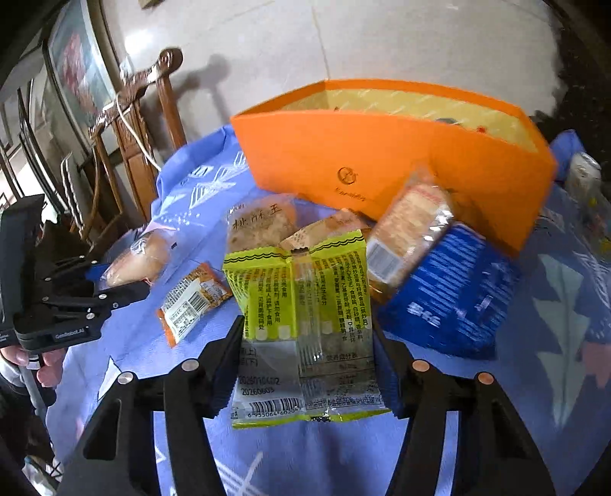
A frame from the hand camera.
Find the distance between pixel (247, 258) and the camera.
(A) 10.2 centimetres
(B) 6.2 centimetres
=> A
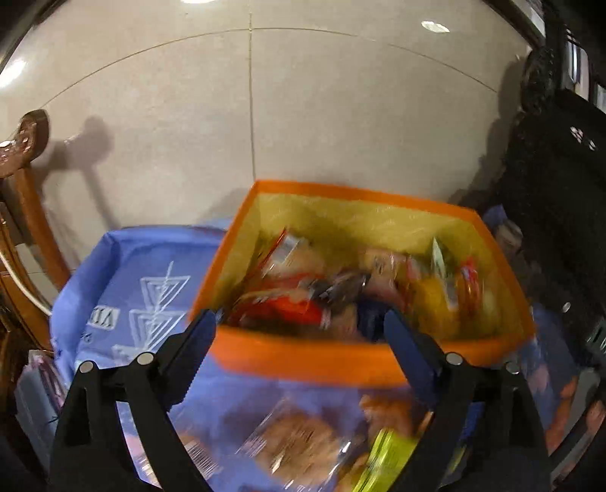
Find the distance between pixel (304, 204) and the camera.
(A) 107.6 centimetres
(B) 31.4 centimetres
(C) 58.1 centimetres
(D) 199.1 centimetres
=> B
